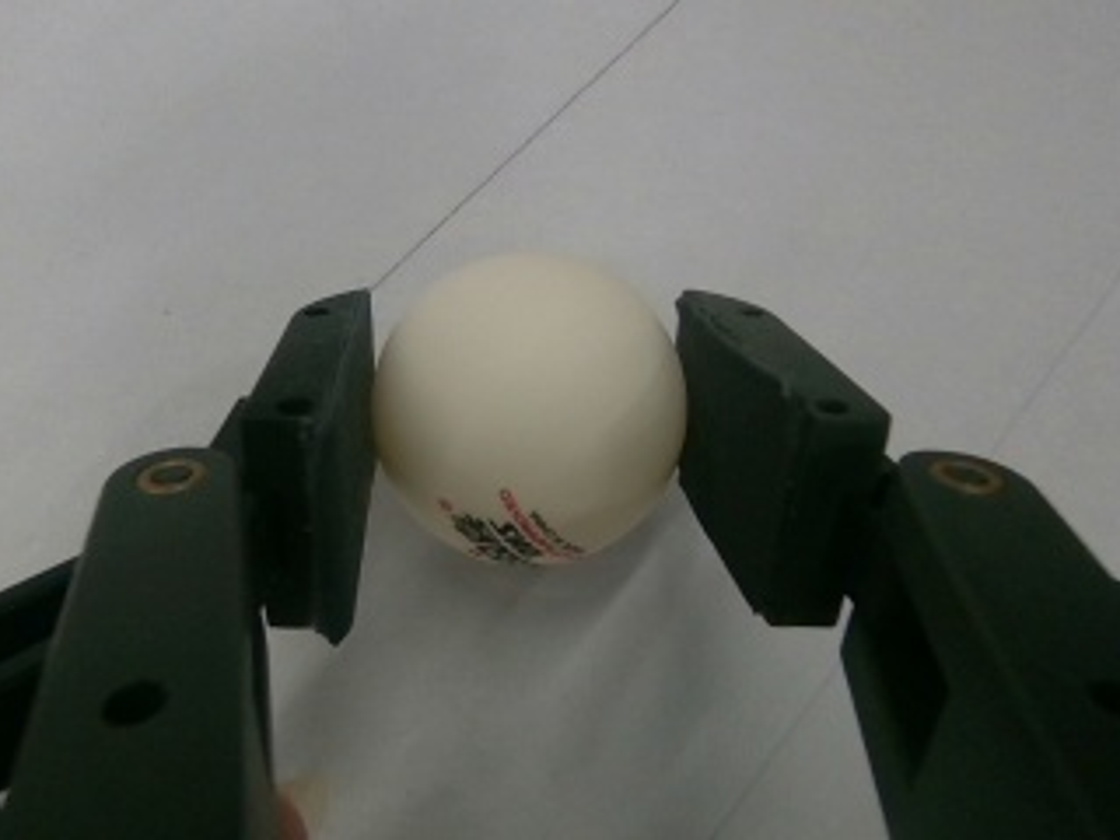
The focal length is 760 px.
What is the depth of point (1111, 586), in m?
0.061
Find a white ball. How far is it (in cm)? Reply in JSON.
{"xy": [530, 407], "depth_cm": 8.2}
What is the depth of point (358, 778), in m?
0.104
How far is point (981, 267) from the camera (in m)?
0.130
